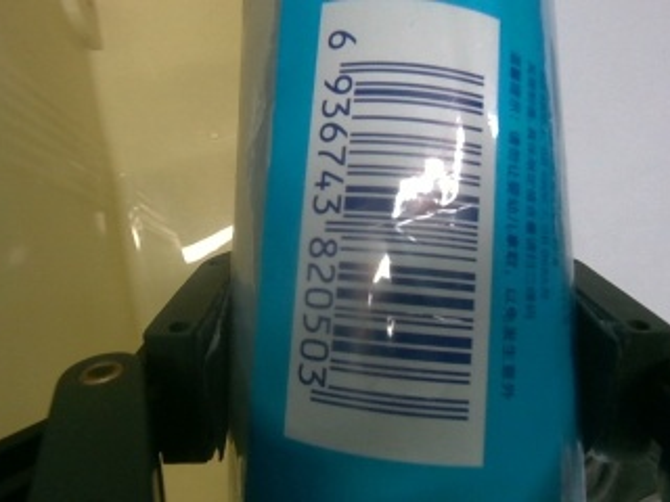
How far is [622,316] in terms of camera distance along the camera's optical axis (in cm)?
7.2

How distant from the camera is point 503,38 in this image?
0.070m

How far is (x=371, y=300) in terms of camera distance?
0.064m

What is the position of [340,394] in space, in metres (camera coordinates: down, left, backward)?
(0.020, -0.001, -0.064)

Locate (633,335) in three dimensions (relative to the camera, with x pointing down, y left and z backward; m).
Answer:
(0.013, -0.045, -0.068)

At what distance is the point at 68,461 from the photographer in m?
0.052

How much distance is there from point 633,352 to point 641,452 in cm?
1.8

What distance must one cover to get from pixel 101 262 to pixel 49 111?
84 millimetres

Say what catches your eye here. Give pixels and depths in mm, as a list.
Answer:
- barcode label (403, 220): 65 mm

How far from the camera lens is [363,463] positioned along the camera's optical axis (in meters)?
0.062

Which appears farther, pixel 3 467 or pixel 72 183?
pixel 72 183

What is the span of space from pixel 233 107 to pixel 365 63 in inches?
10.45

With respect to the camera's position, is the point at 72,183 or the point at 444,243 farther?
the point at 72,183

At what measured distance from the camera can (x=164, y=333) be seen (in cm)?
7.0

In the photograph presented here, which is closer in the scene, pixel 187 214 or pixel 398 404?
pixel 398 404

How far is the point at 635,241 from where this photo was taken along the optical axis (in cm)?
35.0

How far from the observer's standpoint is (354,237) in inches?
2.56
